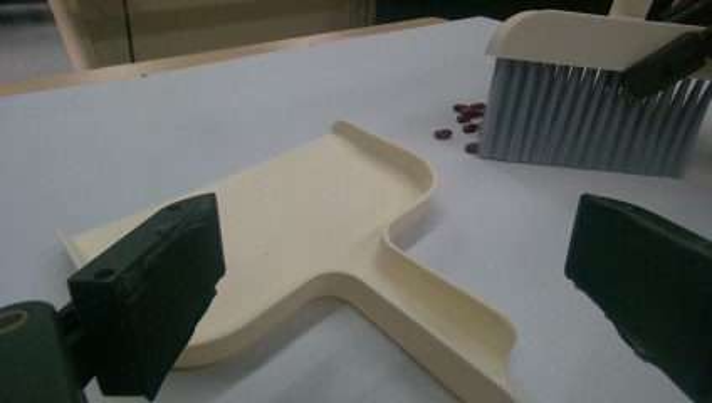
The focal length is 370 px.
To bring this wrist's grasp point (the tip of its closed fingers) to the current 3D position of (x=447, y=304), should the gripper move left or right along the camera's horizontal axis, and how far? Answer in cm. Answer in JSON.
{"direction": "right", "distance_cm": 2.8}

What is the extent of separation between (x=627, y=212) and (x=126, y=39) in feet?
5.111

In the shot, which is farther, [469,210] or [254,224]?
[469,210]

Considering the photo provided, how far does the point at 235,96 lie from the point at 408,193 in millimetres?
190

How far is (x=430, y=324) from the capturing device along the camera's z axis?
0.494 ft

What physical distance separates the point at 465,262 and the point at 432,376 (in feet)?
0.212

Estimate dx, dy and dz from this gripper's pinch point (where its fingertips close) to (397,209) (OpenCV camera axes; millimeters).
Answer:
(14, 2, 97)

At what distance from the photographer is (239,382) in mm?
128

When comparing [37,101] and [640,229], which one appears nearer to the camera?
[640,229]

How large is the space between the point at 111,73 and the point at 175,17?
1.158 meters

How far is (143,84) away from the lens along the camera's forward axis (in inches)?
12.74

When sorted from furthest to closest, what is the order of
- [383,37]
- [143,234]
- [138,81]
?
[383,37], [138,81], [143,234]

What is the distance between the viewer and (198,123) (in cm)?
27.4

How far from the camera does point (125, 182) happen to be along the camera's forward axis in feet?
0.695

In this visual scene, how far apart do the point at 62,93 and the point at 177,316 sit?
326 millimetres

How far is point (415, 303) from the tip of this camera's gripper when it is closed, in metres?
0.064

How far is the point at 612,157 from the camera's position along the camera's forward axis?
0.260 meters

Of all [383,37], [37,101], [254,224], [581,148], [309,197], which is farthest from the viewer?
[383,37]

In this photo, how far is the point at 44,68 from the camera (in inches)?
72.99

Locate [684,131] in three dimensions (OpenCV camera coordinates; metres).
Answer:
(0.225, -0.048, 0.248)

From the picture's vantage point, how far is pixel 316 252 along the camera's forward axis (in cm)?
17.9

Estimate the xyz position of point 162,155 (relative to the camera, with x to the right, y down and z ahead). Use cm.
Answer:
(-12.7, -3.0, 23.7)

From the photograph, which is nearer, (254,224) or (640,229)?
(640,229)

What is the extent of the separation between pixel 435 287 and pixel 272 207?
100 millimetres

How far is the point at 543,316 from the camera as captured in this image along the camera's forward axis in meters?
0.160

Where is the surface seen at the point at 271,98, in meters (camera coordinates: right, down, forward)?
(-0.075, -0.091, 0.321)

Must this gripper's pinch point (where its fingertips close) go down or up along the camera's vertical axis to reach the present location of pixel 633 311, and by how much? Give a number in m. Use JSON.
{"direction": "down", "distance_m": 0.020}
